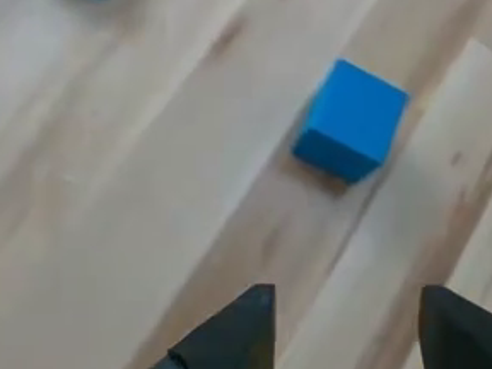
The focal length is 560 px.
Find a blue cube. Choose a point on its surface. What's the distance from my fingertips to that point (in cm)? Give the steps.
Where the fingertips would meet: at (357, 313), depth ≈ 11.0 cm
Blue cube: at (351, 120), depth ≈ 19.7 cm
Forward = object depth - fingertip depth = 19.7 - 11.0 = 8.7 cm
Right of the fingertips ≈ 0.6 cm
Down from the fingertips ≈ -5.3 cm
Straight-line distance = √(forward² + right² + down²) = √(8.7² + 0.6² + (-5.3)²) = 10.2 cm
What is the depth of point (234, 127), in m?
0.22
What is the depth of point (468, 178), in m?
0.24
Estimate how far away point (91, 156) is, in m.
0.20
